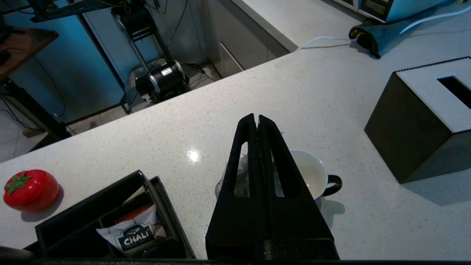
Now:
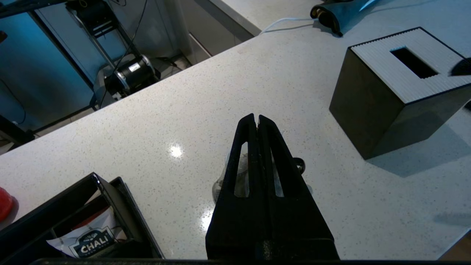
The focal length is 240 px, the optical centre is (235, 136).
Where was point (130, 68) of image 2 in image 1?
[162, 72]
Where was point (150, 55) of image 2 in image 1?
[181, 60]
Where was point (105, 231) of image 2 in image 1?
[147, 226]
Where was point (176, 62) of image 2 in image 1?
[203, 68]
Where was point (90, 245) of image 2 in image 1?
[132, 238]
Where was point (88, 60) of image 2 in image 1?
[122, 62]
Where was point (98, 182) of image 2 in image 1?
[143, 179]
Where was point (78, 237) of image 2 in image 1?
[123, 230]
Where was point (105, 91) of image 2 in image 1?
[136, 91]
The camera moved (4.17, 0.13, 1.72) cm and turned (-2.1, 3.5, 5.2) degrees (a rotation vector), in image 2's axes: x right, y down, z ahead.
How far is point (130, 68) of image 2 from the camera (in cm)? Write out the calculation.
Same point in image 1: (162, 72)
Lens distortion: small
Corrected for the turn = (162, 72) rotated by (2.1, -3.5, -5.2) degrees = (139, 69)
Shift in x = 139 - 130 = 9 px, too small to triangulate
Depth ≈ 119.5 cm
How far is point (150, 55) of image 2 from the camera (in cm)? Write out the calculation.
Same point in image 1: (181, 60)
Lens distortion: small
Corrected for the turn = (181, 60) rotated by (2.1, -3.5, -5.2) degrees = (157, 55)
Shift in x = 157 - 150 = 7 px, too small to triangulate
Depth ≈ 171.5 cm
